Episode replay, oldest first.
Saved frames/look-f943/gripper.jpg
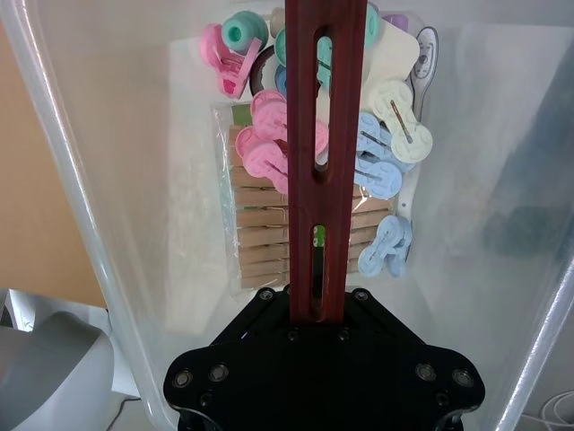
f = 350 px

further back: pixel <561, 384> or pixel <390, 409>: pixel <561, 384>
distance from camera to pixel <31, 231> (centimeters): 43.2
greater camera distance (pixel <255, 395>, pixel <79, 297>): pixel <79, 297>
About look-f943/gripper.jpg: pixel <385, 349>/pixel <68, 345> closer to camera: pixel <385, 349>
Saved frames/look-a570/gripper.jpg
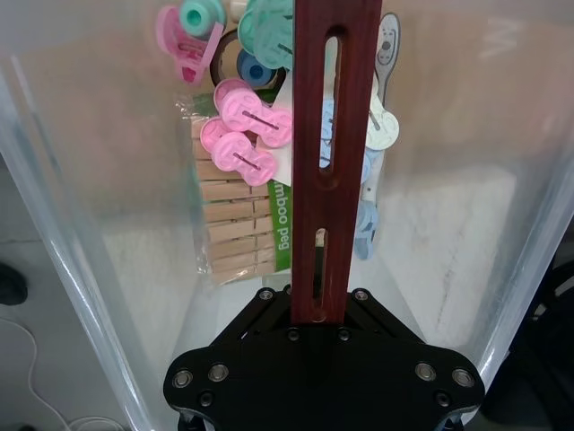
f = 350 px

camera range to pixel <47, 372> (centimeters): 118.6
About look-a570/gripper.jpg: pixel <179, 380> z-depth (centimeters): 10.8
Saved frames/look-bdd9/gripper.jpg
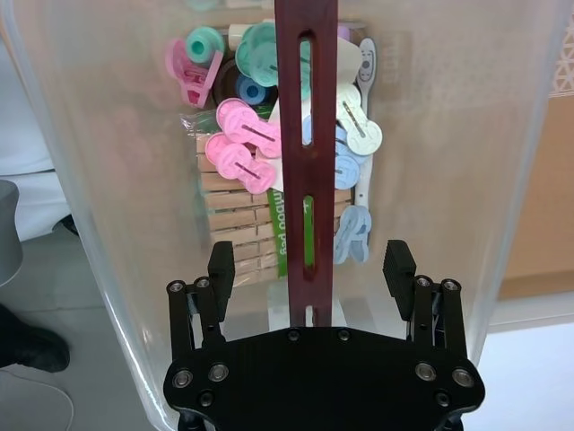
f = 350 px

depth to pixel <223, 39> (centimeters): 24.3
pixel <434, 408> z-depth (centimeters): 9.9
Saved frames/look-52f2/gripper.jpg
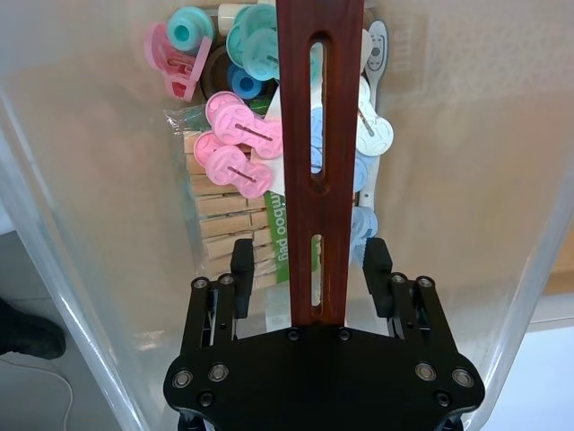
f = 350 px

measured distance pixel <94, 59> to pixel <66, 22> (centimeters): 2.3
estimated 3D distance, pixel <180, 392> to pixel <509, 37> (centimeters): 28.0
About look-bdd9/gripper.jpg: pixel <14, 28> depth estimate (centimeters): 11.2
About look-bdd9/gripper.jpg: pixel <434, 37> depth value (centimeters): 25.7
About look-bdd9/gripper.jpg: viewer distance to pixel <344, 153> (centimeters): 25.4
